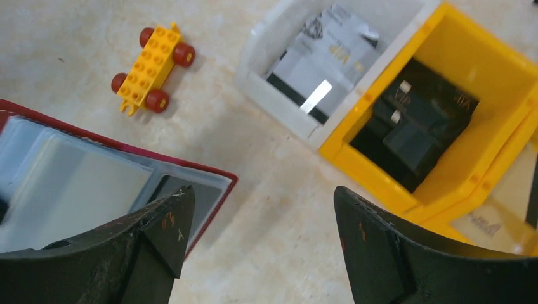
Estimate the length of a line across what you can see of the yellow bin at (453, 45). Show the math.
Actual span ≈ 18.2 cm
Opposite edges: (380, 200), (506, 45)
Span in the image = √((506 − 380)² + (200 − 45)²) = 200 px
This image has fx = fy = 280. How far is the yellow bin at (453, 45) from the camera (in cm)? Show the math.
Distance = focal length × actual span / span in the image = 280 × 18.2 / 200 = 25.5 cm
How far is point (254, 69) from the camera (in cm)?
29.8
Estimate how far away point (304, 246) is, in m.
0.301
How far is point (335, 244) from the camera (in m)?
0.300
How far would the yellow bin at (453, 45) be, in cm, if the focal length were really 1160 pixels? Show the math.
Distance = focal length × actual span / span in the image = 1160 × 18.2 / 200 = 105.6 cm
